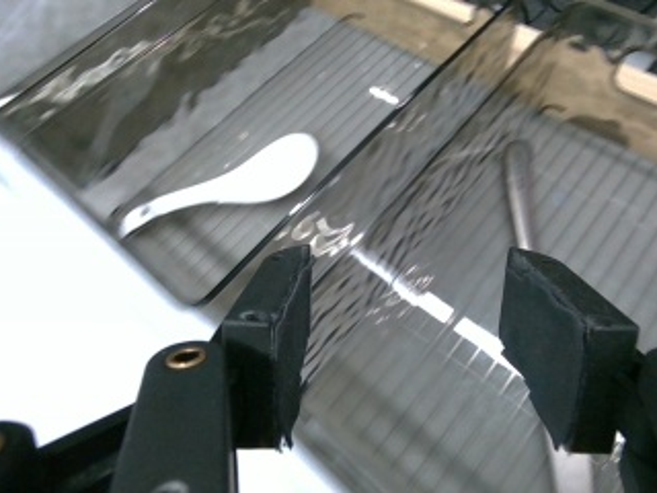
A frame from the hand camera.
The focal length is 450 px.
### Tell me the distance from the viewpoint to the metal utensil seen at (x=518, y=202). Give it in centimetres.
roughly 26 cm

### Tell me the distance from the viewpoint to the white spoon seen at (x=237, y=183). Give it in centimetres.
roughly 29 cm

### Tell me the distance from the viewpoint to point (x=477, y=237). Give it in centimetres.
roughly 26 cm

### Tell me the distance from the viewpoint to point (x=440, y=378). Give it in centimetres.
roughly 22 cm

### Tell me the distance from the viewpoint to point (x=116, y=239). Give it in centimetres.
roughly 29 cm

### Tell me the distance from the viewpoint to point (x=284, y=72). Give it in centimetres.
roughly 35 cm

